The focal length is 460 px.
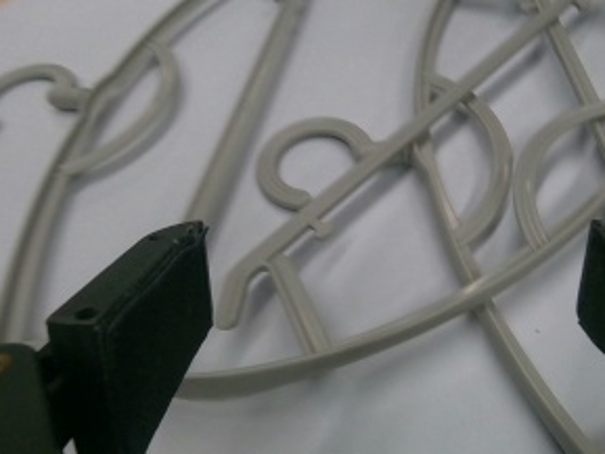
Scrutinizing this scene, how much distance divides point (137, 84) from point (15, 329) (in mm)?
165

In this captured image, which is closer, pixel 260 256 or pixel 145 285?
pixel 145 285

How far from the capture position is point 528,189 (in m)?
0.220

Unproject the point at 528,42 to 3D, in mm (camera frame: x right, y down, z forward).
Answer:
(148, -121, 281)

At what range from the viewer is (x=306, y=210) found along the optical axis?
0.229 m

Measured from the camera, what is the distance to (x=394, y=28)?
0.309 m

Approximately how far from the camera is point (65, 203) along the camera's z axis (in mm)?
256

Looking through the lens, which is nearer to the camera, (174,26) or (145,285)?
(145,285)

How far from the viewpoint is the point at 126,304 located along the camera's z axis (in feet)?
0.230

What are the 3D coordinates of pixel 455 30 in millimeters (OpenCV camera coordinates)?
(106, -136, 301)

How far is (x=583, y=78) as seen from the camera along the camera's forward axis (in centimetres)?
25.3

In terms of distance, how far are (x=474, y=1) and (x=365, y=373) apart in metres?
0.280

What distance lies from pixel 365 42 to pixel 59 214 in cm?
21.4

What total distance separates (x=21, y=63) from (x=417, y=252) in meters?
0.304

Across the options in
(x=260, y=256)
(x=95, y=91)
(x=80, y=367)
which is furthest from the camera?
(x=95, y=91)

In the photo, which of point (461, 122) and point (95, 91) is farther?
point (95, 91)

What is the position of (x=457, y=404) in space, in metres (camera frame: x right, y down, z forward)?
(0.061, 0.069, 0.173)

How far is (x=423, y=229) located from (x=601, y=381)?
0.097 meters

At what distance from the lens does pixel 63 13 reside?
14.31 inches

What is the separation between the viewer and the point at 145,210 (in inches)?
9.69

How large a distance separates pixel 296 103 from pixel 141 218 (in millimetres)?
112

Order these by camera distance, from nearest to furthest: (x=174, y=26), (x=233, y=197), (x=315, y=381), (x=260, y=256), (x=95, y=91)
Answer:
1. (x=315, y=381)
2. (x=260, y=256)
3. (x=233, y=197)
4. (x=95, y=91)
5. (x=174, y=26)

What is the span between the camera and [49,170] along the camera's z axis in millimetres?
256
